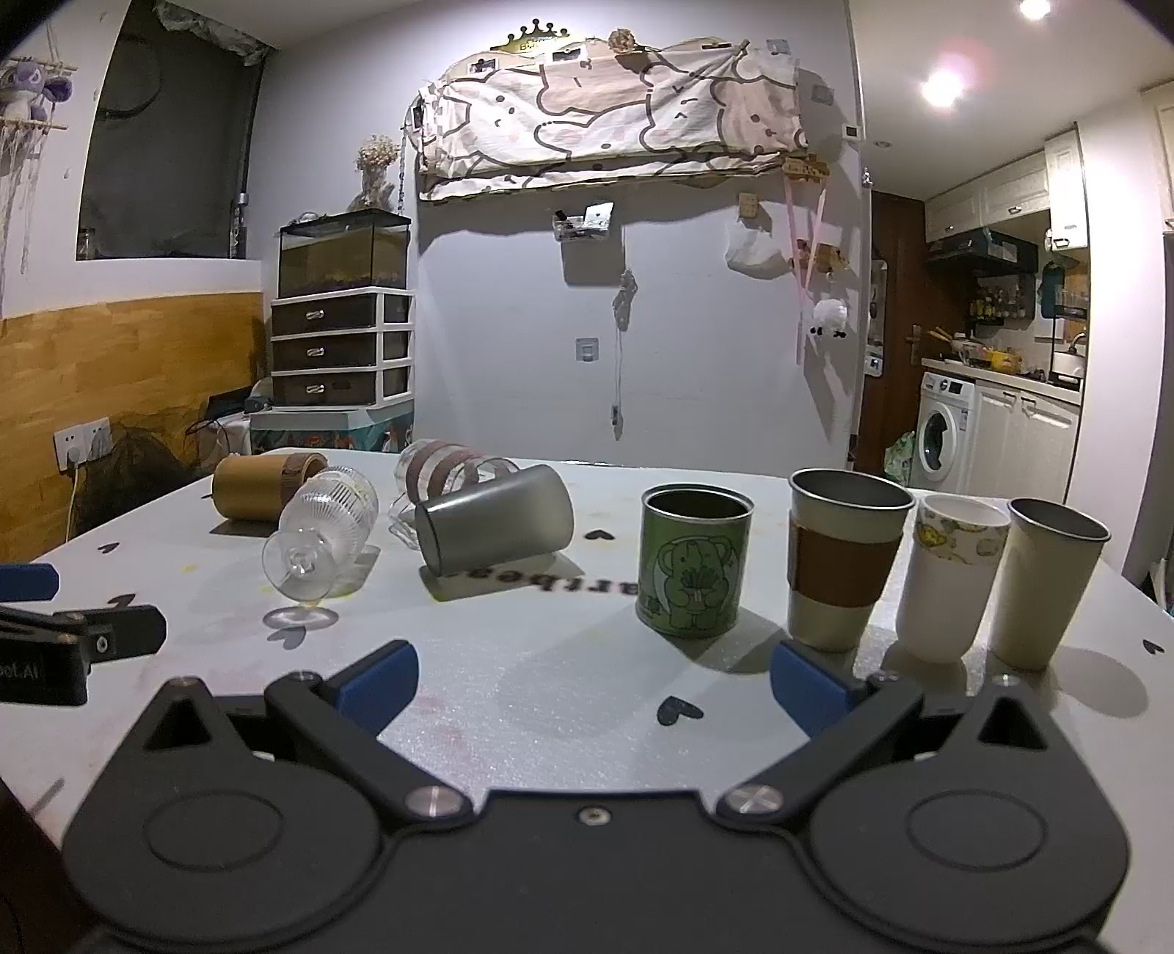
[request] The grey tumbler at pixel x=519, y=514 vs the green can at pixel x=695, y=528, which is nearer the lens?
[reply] The green can
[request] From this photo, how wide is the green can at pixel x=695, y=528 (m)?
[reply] 0.066 m
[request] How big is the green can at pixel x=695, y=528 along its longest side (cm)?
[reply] 10.5 cm
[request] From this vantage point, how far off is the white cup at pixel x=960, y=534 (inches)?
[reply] 10.4 in
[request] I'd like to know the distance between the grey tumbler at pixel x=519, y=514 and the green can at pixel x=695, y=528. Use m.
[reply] 0.150 m
